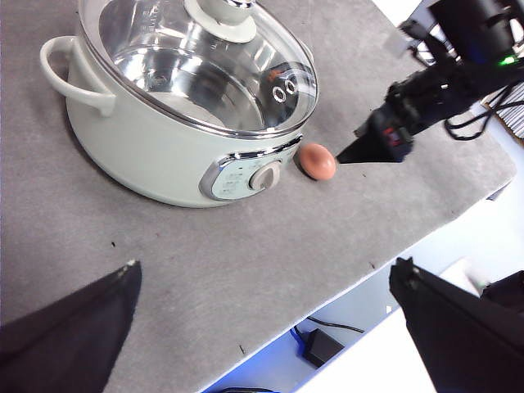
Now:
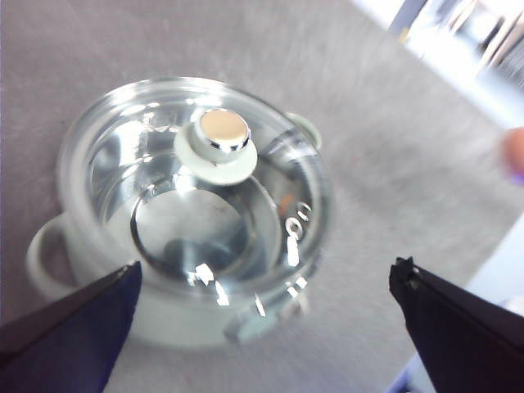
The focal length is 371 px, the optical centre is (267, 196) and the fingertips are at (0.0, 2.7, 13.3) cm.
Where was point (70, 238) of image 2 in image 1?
[79, 57]
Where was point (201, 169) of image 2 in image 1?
[207, 22]
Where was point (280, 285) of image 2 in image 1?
[259, 142]
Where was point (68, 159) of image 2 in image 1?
out of view
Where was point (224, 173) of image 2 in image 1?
[226, 31]
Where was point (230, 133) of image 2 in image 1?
out of view
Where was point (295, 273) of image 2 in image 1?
[275, 136]
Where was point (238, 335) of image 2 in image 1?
[212, 190]
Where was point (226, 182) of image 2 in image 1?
[226, 39]
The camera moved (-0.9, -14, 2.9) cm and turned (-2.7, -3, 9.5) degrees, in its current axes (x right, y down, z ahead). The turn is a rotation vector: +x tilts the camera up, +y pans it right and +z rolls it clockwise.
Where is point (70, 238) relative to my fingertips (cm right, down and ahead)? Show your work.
Same point in image 1: (79, 57)
Lens distortion: small
Corrected for the turn = (79, 57) rotated by (2.7, 3, -9.5) degrees = (78, 72)
Parallax in y = 72 - 238 = -166 px
Pixels from centre = 72 - 196 = -124 px
Depth = (focal length * move down - pixels from centre * move ahead) / parallax = (371 * (-14) - (-124) * 2.9) / (-166) = (-5194 - (-359.6)) / (-166) = -4834.4 / (-166) = 29.1 cm
Right of the camera ≈ -15.3 cm
Down from the camera ≈ 3.3 cm
From the fingertips = (right, down, depth) - fingertips = (-15.3, 3.3, 29.1) - (0.0, 2.7, 13.3) = (-15.3, 0.6, 15.8) cm
Would closing now pinch that exact spot? no
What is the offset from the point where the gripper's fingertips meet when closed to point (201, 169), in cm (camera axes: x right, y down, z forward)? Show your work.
Same point in image 1: (207, 22)
Lens distortion: small
Corrected for the turn = (207, 22) rotated by (2.7, 3, -9.5) degrees = (196, 13)
Parallax in y = 13 - 169 = -156 px
Pixels from centre = 13 - 196 = -183 px
Depth = (focal length * move down - pixels from centre * move ahead) / parallax = (371 * (-14) - (-183) * 2.9) / (-156) = (-5194 - (-530.7)) / (-156) = -4663.3 / (-156) = 29.9 cm
Right of the camera = (x - centre x) * depth / focal length = (201 - 267) * 29.9 / 371 = -5.3 cm
Down from the camera = (y - centre y) * depth / focal length = (169 - 196) * 29.9 / 371 = -2.2 cm
From the fingertips = (right, down, depth) - fingertips = (-5.3, -2.2, 29.9) - (0.0, 2.7, 13.3) = (-5.3, -4.9, 16.6) cm
Would closing now pinch that exact spot? no
